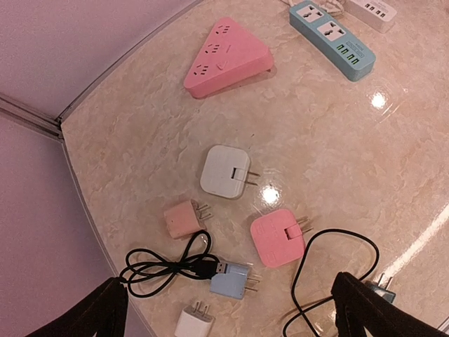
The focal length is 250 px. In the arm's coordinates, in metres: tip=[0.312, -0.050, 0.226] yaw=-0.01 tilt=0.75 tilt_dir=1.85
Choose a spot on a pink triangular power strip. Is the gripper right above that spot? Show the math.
Pink triangular power strip: pixel (228, 56)
Where the gripper would land: (271, 251)
Gap right in the picture ≈ -0.039 m
Gap up in the picture ≈ 0.265 m
Picture right, in the arm's axes = (cos(yaw), sin(yaw)) = (cos(-0.01), sin(-0.01)) = (1.000, -0.010)
Picture up, in the arm's axes = (-sin(yaw), cos(yaw)) = (0.010, 1.000)
Move = gap right * picture right + gap up * picture up = -0.039 * (1.000, -0.010) + 0.265 * (0.010, 1.000) = (-0.036, 0.265) m
Target = tip + move = (0.312, -0.050) + (-0.036, 0.265) = (0.276, 0.215) m
Distance to move = sqrt((-0.036)^2 + 0.265^2) = 0.267 m
Lined up (within 0.02 m)? 0.267 >= 0.02, so no
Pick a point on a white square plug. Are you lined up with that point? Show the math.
White square plug: pixel (224, 170)
Where the gripper would land: (271, 251)
Gap right in the picture ≈ -0.055 m
Gap up in the picture ≈ 0.104 m
Picture right, in the arm's axes = (cos(yaw), sin(yaw)) = (cos(-0.01), sin(-0.01)) = (1.000, -0.010)
Picture up, in the arm's axes = (-sin(yaw), cos(yaw)) = (0.010, 1.000)
Move = gap right * picture right + gap up * picture up = -0.055 * (1.000, -0.010) + 0.104 * (0.010, 1.000) = (-0.054, 0.105) m
Target = tip + move = (0.312, -0.050) + (-0.054, 0.105) = (0.258, 0.055) m
Distance to move = sqrt((-0.054)^2 + 0.105^2) = 0.118 m
Lined up (within 0.02 m)? 0.118 >= 0.02, so no
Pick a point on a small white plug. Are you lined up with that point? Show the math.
Small white plug: pixel (193, 324)
Where the gripper would land: (271, 251)
Gap right in the picture ≈ -0.101 m
Gap up in the picture ≈ -0.099 m
Picture right, in the arm's axes = (cos(yaw), sin(yaw)) = (cos(-0.01), sin(-0.01)) = (1.000, -0.010)
Picture up, in the arm's axes = (-sin(yaw), cos(yaw)) = (0.010, 1.000)
Move = gap right * picture right + gap up * picture up = -0.101 * (1.000, -0.010) + (-0.099) * (0.010, 1.000) = (-0.102, -0.098) m
Target = tip + move = (0.312, -0.050) + (-0.102, -0.098) = (0.210, -0.148) m
Distance to move = sqrt((-0.102)^2 + (-0.098)^2) = 0.141 m
Lined up (within 0.02 m)? 0.141 >= 0.02, so no
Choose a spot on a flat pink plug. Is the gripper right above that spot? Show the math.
Flat pink plug: pixel (277, 237)
Where the gripper would land: (271, 251)
Gap right in the picture ≈ 0.008 m
Gap up in the picture ≈ 0.017 m
Picture right, in the arm's axes = (cos(yaw), sin(yaw)) = (cos(-0.01), sin(-0.01)) = (1.000, -0.010)
Picture up, in the arm's axes = (-sin(yaw), cos(yaw)) = (0.010, 1.000)
Move = gap right * picture right + gap up * picture up = 0.008 * (1.000, -0.010) + 0.017 * (0.010, 1.000) = (0.008, 0.017) m
Target = tip + move = (0.312, -0.050) + (0.008, 0.017) = (0.320, -0.033) m
Distance to move = sqrt(0.008^2 + 0.017^2) = 0.019 m
Lined up (within 0.02 m)? 0.019 < 0.02, so yes
